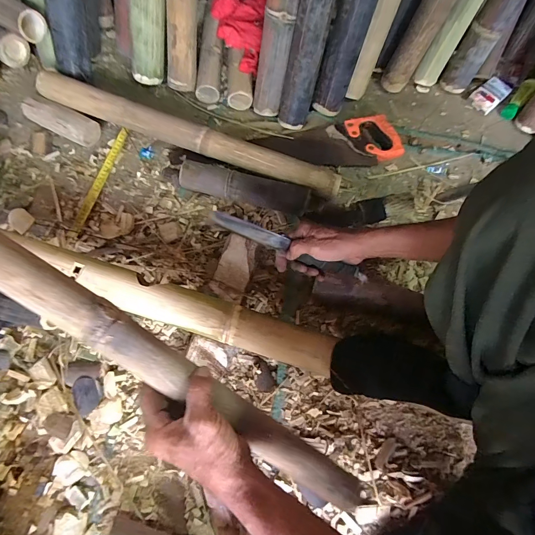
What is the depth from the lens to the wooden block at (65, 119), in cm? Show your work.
Edge pixels: (21, 102), (99, 138)
True span across the view ≈ 18.8 cm
Span in pixels = √((99 − 21)² + (138 − 102)²) = 86 px
Focal length ≈ 340 px
Depth = focal length × true span / span in pixels = 340 × 18.8 / 86 = 74.3 cm
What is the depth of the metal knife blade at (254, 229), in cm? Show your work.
Edge pixels: (210, 216), (289, 246)
True span across the view ≈ 13.5 cm
Span in pixels = √((289 − 210)² + (246 − 216)²) = 85 px
Depth = focal length × true span / span in pixels = 340 × 13.5 / 85 = 54.0 cm
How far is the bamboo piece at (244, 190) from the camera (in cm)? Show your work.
Edge pixels: (178, 171), (308, 204)
True span across the view ≈ 27.9 cm
Span in pixels = √((308 − 178)² + (204 − 171)²) = 134 px
Depth = focal length × true span / span in pixels = 340 × 27.9 / 134 = 70.8 cm
